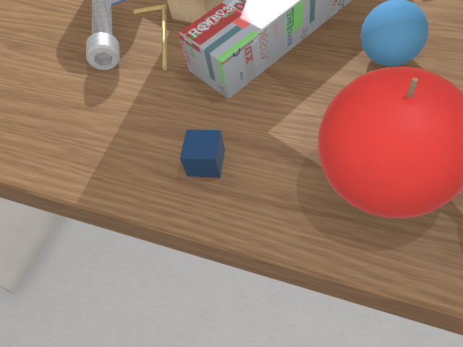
Operator: Where along the depth axis is the block located at [202, 153], counting from the camera?
Robot: Around 25.8 cm.
Operator: Which is at a greater distance from the camera, the hex key located at [163, 29] or the ball located at [394, 32]?
Robot: The hex key.
Operator: Farther one, pixel [315, 1] or pixel [411, 134]?
Robot: Pixel [315, 1].
Operator: what depth is the bolt located at [102, 37] at
Robot: Around 32.4 cm.
Operator: Please report the distance between the lens and pixel [48, 7].
Robot: Around 39.5 cm.
